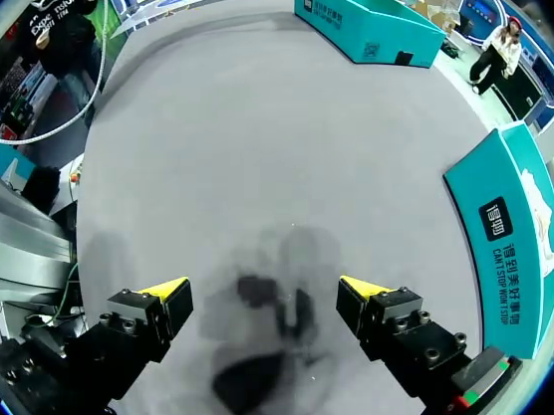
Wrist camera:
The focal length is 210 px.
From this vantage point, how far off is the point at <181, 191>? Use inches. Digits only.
10.5
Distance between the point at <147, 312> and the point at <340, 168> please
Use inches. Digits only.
10.7
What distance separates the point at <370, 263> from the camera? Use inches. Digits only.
9.3
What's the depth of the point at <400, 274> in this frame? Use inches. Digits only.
9.0
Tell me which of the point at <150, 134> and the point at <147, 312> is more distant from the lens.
point at <150, 134>
